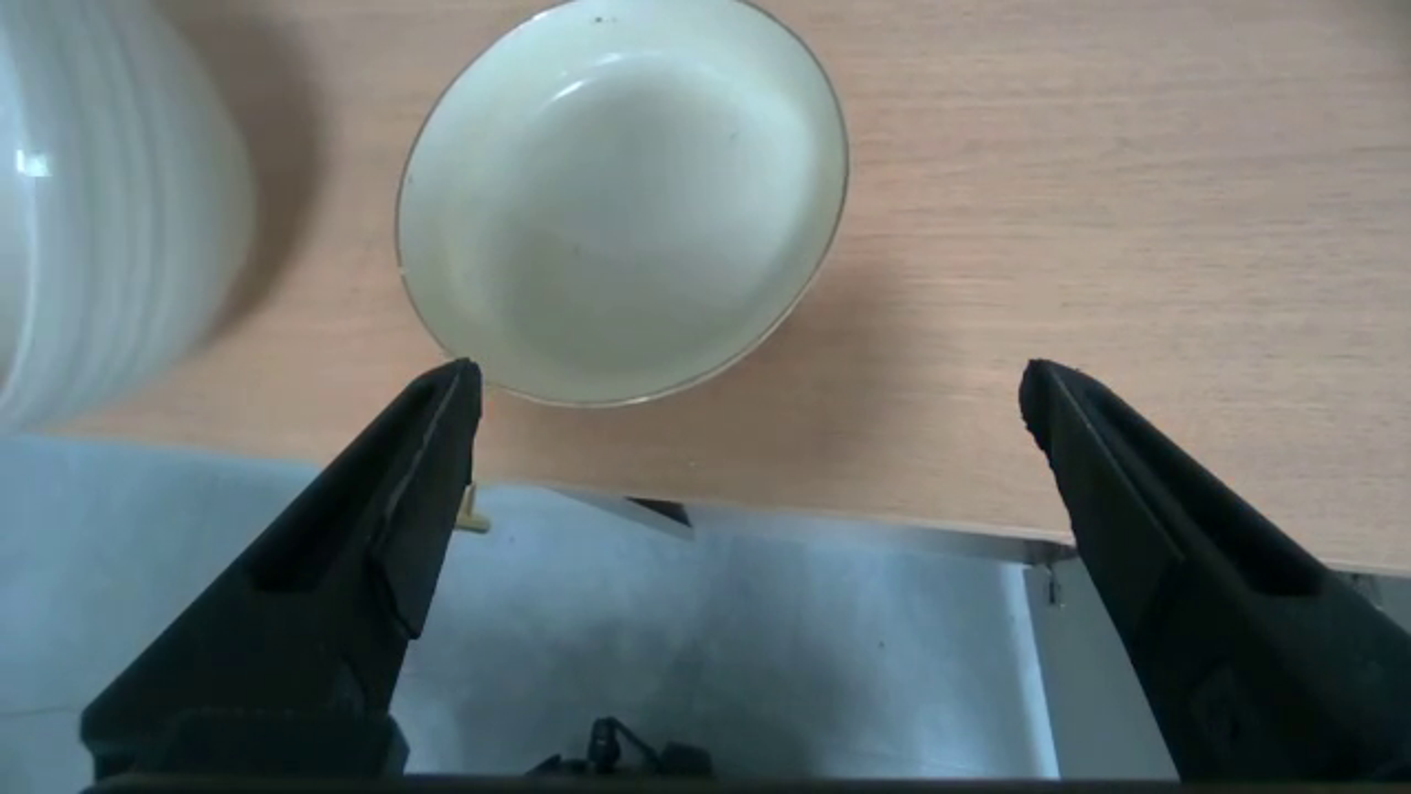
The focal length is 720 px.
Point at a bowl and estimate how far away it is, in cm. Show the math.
Position in the image: (625, 179)
Opposite edges: (400, 202), (843, 202)
Span in pixels = 843 - 400 = 443 px
True span ≈ 15.3 cm
Distance = focal length * true span / span in pixels = 720 * 15.3 / 443 = 24.9 cm
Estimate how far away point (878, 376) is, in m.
0.226
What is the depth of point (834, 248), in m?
0.244
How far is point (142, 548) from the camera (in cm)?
61.1
